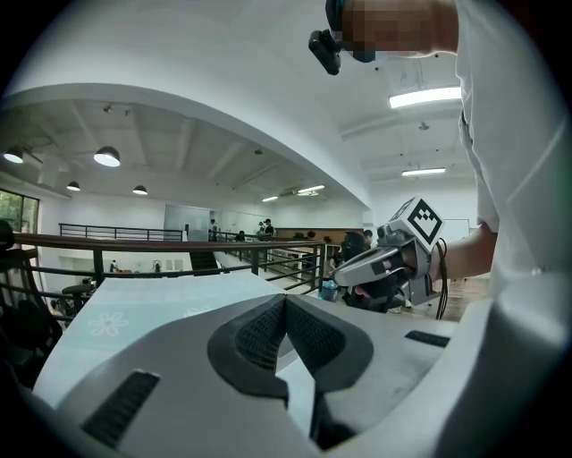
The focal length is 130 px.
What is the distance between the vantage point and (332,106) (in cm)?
211.2

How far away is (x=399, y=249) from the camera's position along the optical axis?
16.3 centimetres

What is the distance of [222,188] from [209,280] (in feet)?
21.241

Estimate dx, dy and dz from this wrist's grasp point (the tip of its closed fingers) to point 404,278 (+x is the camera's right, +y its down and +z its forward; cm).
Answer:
(18.4, 2.8, 6.1)

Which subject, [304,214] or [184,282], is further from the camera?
[304,214]

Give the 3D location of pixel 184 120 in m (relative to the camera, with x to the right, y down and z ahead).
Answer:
(-2.437, -2.606, 2.253)

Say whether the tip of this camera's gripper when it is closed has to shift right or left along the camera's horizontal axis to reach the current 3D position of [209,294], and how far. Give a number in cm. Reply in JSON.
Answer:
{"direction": "left", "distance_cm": 41.0}

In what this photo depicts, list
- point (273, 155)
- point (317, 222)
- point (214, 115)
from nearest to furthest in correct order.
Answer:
point (214, 115) < point (273, 155) < point (317, 222)

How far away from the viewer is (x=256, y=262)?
1.297 m

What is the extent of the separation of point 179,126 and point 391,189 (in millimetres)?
6827

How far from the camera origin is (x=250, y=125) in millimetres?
1149

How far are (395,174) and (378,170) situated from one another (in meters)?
0.720

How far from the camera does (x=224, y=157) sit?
13.610ft

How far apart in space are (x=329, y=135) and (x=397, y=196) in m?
3.484

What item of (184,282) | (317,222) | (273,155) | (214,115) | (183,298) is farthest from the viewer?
(317,222)

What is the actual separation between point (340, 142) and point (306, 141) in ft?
5.129

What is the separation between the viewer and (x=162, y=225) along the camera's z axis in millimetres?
4785

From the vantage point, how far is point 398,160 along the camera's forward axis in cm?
314.2

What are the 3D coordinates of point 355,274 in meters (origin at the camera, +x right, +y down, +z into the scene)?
(0.101, 0.067, 0.181)

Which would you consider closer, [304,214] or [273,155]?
[273,155]

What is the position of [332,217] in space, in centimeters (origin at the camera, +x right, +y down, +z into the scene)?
(196.1, -45.9, 549.0)

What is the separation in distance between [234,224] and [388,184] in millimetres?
6553

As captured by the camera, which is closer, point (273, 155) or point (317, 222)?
point (273, 155)

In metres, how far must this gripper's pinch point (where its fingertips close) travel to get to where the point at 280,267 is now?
3.425

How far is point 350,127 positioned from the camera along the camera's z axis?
8.096 feet

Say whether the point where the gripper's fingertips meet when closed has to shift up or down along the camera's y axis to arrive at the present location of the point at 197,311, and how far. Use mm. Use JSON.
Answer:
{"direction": "down", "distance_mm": 290}

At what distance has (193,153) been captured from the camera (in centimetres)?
368.6
